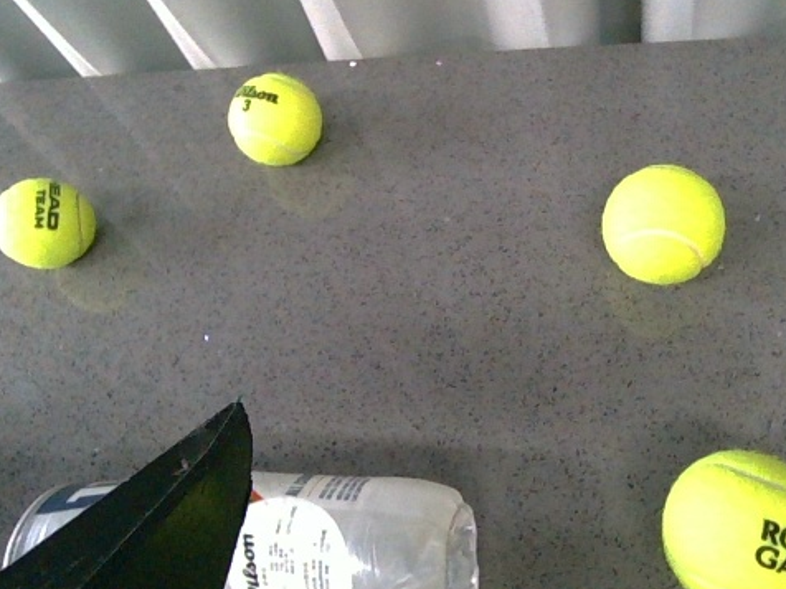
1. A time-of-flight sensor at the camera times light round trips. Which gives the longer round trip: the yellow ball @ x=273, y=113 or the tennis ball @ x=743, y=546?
The yellow ball.
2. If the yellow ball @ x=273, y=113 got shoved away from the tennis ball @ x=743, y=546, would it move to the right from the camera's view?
No.
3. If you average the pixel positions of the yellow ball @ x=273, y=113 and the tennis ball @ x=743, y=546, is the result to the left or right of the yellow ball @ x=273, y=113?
Right.
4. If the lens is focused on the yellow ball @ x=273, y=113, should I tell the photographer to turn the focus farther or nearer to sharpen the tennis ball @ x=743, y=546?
Nearer.
